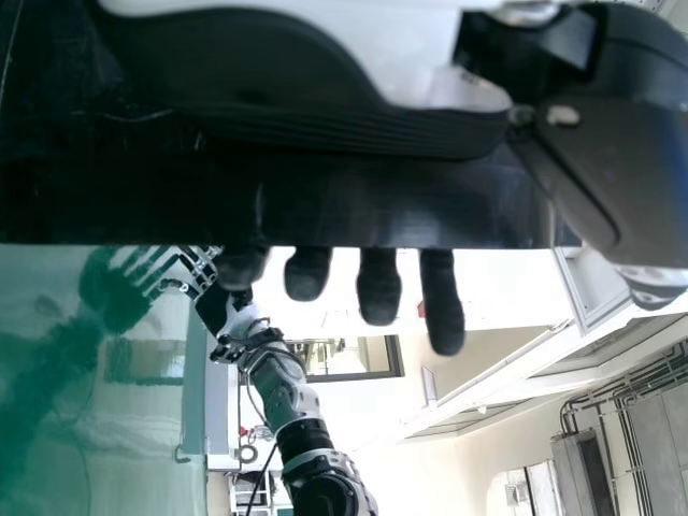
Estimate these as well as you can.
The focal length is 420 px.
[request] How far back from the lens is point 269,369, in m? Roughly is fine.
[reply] 0.45 meters
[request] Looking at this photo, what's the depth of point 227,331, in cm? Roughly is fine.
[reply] 50 centimeters
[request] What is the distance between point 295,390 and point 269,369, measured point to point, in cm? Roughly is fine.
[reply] 4 centimeters
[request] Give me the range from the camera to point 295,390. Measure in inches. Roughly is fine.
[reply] 17 inches
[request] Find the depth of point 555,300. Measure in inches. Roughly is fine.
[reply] 75 inches
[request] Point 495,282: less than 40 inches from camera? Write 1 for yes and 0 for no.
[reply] 0
